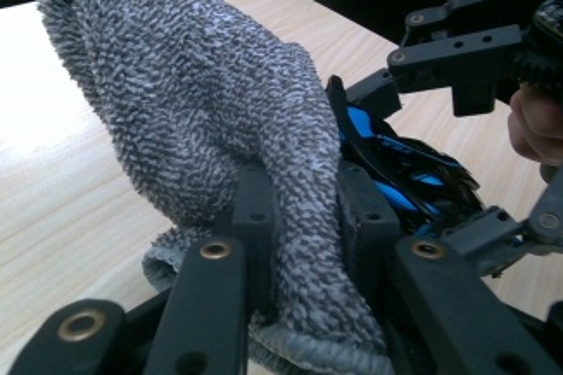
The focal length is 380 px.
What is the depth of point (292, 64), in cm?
11.2
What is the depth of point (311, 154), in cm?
9.4
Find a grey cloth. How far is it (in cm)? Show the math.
Pixel: (199, 116)
Endpoints: (144, 196), (333, 120)
Size in the image = sqrt((333 - 144)^2 + (196 - 120)^2) = 204 px
Physical size ≈ 5.9 cm
Distance from the camera = focal length * physical size / size in the image = 380 * 5.9 / 204 = 11.0 cm
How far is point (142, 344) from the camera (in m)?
0.07
